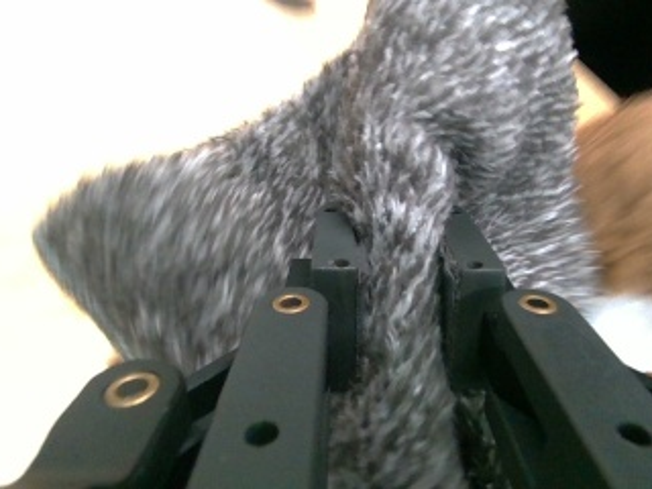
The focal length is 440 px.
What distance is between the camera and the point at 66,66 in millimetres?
277

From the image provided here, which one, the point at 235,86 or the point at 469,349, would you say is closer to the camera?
the point at 469,349

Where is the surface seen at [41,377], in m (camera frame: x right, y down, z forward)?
(-0.118, 0.056, 0.193)

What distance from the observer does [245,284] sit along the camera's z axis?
0.11 m

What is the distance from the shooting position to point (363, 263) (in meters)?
0.09

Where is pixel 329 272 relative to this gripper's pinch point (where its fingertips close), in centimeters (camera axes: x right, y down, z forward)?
(-1.3, 1.0, -2.5)

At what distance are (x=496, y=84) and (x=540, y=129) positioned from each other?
0.02 m

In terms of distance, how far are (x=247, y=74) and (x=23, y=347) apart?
20.9 cm

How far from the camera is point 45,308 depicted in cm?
20.7

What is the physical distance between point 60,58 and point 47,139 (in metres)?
0.06

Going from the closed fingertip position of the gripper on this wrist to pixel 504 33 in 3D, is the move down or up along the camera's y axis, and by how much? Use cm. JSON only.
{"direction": "up", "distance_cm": 4.3}

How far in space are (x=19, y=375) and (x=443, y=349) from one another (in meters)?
0.19

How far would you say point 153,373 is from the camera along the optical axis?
6.6 centimetres

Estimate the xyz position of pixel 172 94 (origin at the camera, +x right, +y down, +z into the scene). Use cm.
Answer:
(-9.6, -9.4, 28.5)

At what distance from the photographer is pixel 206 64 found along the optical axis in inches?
12.01

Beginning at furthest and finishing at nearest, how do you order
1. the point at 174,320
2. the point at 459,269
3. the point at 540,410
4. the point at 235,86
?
the point at 235,86, the point at 174,320, the point at 459,269, the point at 540,410

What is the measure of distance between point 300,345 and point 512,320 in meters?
0.03

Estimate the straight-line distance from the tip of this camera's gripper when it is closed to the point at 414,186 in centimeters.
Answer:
1.8

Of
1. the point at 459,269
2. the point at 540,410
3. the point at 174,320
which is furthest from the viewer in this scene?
the point at 174,320

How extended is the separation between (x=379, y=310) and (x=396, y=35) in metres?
0.06

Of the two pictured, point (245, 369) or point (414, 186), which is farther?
point (414, 186)

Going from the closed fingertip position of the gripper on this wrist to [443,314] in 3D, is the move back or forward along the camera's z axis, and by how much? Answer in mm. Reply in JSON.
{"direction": "back", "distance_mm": 22}

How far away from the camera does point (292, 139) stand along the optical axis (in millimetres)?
111

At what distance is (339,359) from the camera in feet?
0.28

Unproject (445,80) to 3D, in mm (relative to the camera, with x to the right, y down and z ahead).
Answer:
(26, -36, 94)

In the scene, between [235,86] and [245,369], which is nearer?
[245,369]

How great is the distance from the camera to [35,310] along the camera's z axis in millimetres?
206
